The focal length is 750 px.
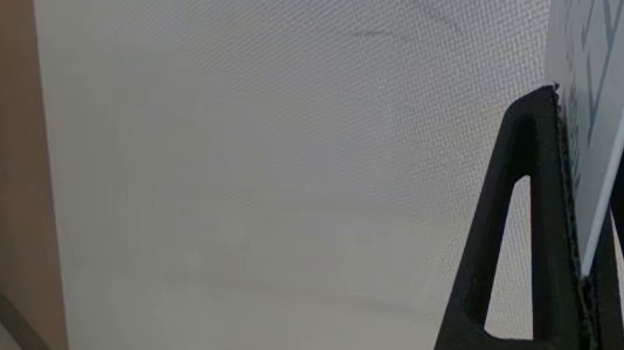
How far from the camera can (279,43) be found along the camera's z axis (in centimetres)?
21.9

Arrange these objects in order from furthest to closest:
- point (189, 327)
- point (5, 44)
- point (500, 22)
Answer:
point (5, 44) > point (189, 327) > point (500, 22)

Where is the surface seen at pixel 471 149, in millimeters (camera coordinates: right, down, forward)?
(39, -6, 182)

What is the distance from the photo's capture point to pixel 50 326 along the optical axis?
0.882 meters

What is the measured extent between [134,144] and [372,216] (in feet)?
0.440

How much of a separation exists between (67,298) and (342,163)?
0.327 metres

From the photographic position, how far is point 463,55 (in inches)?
6.63

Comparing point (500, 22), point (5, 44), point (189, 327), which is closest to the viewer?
point (500, 22)

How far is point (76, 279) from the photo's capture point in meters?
0.470

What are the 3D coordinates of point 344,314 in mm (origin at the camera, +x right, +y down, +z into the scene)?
(12, 48, 266)

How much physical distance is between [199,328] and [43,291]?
19.90 inches

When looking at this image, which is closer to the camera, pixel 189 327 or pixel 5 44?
pixel 189 327

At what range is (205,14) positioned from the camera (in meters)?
0.241

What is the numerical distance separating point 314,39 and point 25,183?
0.548 metres

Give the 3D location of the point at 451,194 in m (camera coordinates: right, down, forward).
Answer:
(0.037, 0.005, 0.195)

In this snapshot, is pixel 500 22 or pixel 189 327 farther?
pixel 189 327

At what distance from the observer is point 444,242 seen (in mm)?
206

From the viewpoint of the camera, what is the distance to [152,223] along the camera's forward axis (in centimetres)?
35.2

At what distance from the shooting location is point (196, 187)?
0.303 metres

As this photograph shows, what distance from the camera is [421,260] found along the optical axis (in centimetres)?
21.8

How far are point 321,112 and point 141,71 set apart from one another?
96 mm
